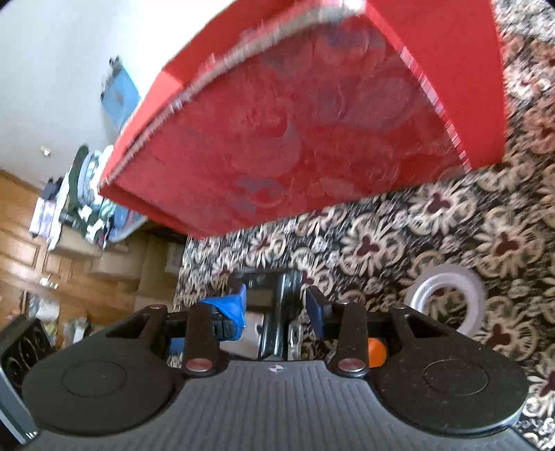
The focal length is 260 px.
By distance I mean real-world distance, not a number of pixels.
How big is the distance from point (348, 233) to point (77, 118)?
4.041 feet

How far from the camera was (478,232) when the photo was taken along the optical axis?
0.362 ft

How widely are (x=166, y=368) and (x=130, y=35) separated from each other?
0.844 m

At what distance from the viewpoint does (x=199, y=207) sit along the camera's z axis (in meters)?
0.200

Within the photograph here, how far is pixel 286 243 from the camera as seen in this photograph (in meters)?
0.199

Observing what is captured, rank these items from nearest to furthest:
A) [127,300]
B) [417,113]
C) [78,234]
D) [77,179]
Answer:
[417,113] → [77,179] → [78,234] → [127,300]

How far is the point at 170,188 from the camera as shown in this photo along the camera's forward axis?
0.569ft

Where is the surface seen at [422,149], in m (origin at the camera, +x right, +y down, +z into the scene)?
(0.075, -0.039, 0.114)

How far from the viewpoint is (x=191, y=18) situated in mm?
483

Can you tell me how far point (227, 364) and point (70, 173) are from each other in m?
0.850

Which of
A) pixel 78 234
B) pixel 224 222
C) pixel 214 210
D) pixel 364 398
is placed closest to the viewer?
pixel 364 398

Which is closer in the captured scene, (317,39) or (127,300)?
(317,39)

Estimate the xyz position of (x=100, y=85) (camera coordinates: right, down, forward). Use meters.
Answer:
(-0.639, -0.507, 0.669)

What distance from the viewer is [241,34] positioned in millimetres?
212

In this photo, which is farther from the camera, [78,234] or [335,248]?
[78,234]

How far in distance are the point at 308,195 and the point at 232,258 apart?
0.102 m

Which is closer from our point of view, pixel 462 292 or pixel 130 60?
pixel 462 292

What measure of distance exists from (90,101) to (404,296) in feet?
3.746

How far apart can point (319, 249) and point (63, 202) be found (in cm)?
108.4

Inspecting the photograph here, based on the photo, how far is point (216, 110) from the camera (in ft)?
0.339

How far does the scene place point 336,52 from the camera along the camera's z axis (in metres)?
0.074

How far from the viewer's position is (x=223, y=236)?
25.5 cm

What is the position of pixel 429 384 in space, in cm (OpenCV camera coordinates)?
(3.5, 3.6, 4.3)
